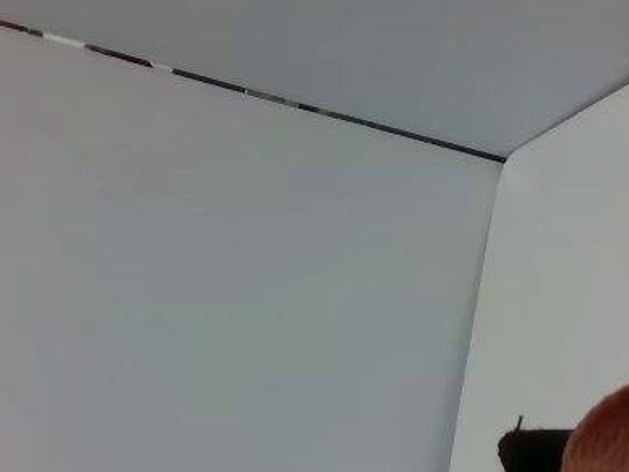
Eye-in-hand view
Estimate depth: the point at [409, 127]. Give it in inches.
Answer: It's roughly 30.9 in from the lens.
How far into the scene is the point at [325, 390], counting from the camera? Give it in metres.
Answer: It's about 0.786 m away.
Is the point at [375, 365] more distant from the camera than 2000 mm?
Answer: Nope.
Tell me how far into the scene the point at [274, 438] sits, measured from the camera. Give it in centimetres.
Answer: Its depth is about 77.0 cm.
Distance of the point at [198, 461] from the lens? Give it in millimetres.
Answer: It's 753 mm away.
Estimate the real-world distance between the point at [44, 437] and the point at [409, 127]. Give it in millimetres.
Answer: Approximately 365 mm.
